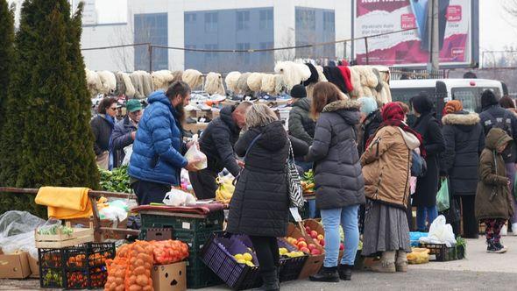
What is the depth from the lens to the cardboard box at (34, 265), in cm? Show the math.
Edges: (29, 253), (31, 277)
Actual span across the line of sight ≈ 25.7 cm
Span in pixels = √((31 − 29)² + (277 − 253)²) = 24 px
Focal length ≈ 990 px
Distance = focal length × actual span ÷ span in pixels = 990 × 25.7 ÷ 24 = 1060.1 cm
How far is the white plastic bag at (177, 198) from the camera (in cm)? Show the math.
Edges: (164, 196), (195, 200)
Actual span across the line of sight ≈ 30.3 cm
Span in pixels = √((195 − 164)² + (200 − 196)²) = 31 px
Distance = focal length × actual span ÷ span in pixels = 990 × 30.3 ÷ 31 = 967.6 cm
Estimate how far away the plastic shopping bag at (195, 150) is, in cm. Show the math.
Edges: (192, 135), (206, 168)
Actual span across the line of sight ≈ 35.9 cm
Span in pixels = √((206 − 192)² + (168 − 135)²) = 36 px
Distance = focal length × actual span ÷ span in pixels = 990 × 35.9 ÷ 36 = 987.2 cm
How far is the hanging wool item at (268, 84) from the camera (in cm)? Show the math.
Edges: (267, 73), (267, 93)
Actual span across the line of sight ≈ 34.7 cm
Span in pixels = 93 − 73 = 20 px
Distance = focal length × actual span ÷ span in pixels = 990 × 34.7 ÷ 20 = 1717.7 cm
